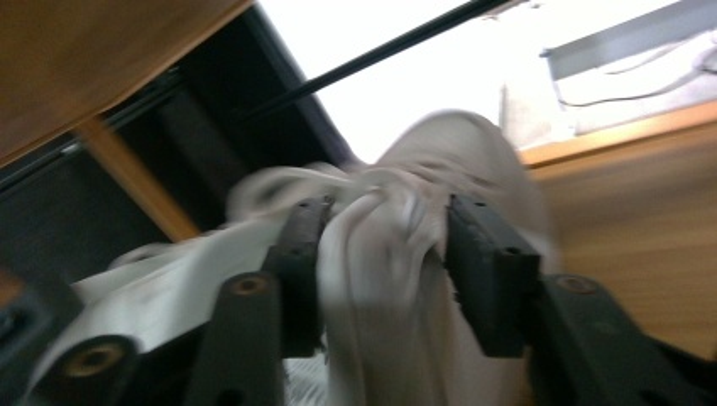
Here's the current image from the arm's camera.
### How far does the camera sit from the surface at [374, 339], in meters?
approx. 0.09 metres

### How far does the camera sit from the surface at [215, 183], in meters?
approx. 1.52 metres

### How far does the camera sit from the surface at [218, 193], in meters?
approx. 1.52 metres

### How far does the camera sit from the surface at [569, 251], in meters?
approx. 0.18 metres

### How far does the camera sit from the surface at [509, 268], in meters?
approx. 0.07 metres

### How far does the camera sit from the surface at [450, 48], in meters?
approx. 1.55 metres

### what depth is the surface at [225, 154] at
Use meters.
approx. 1.58 metres

